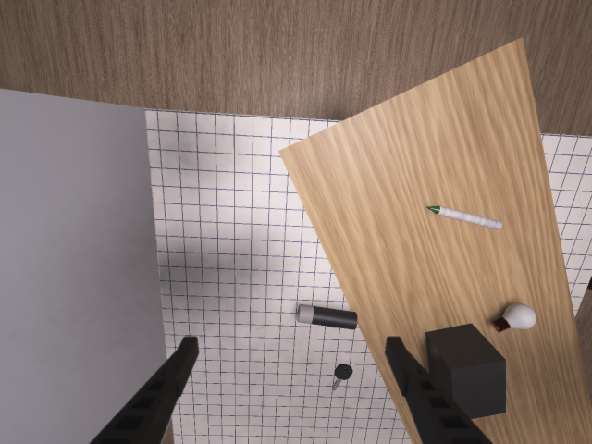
(1) distance from the battery at [326, 316] to the spot at [78, 367] in m?
Solution: 0.368
(2) distance from the bulb at [516, 318] to the block at [468, 369] in m?
Solution: 0.091
(3) distance from the pen at [466, 216] to the key at [341, 374] in m?
Solution: 0.253
(4) distance from the spot at [245, 323] to the spot at [89, 219] in m?
Solution: 0.278
(5) distance from the spot at [299, 2] to the spot at [106, 139] in m?
Solution: 0.883
(6) distance from the spot at [75, 238] to the spot at [289, 397] in m?
Solution: 0.365
(7) What's farther from the viewpoint: the key at [341, 374] or the spot at [106, 139]?
Solution: spot at [106, 139]
